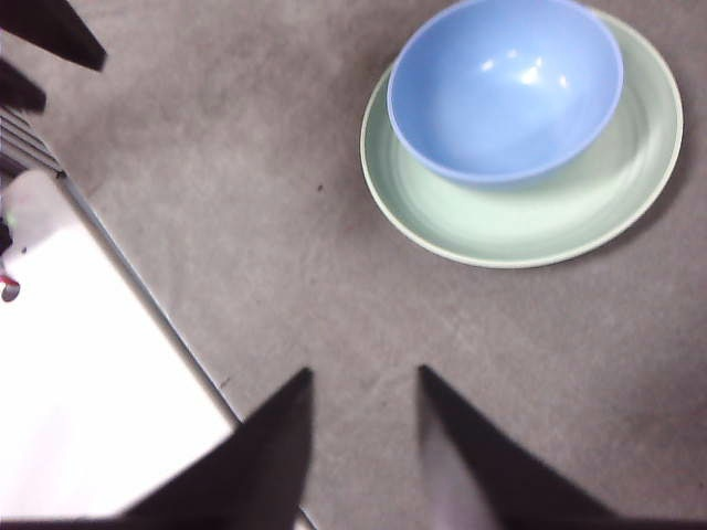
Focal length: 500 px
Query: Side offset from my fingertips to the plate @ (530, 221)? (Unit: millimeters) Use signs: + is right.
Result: 106
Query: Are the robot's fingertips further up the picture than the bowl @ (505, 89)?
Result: no
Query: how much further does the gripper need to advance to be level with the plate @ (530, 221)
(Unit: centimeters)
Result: 19.9
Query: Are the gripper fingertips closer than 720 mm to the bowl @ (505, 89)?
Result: yes
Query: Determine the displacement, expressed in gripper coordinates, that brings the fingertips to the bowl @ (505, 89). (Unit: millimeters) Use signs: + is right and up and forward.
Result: 101, 59, 269
